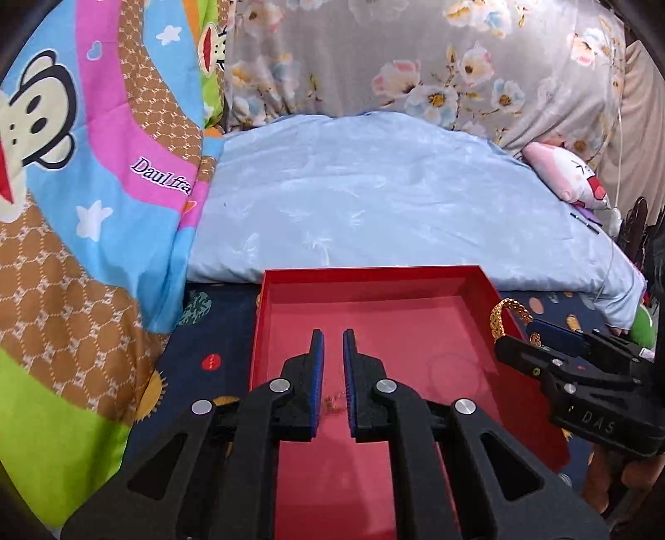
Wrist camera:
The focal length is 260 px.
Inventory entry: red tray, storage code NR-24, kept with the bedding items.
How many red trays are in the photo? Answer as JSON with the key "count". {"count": 1}
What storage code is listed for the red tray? The storage code listed for the red tray is NR-24.
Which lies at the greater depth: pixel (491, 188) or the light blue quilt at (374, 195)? Pixel (491, 188).
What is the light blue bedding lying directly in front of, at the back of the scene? The light blue bedding is in front of a pale fabric with a floral print.
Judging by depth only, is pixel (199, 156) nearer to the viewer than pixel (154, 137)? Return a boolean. False
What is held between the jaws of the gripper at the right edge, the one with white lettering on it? A gold-coloured chain
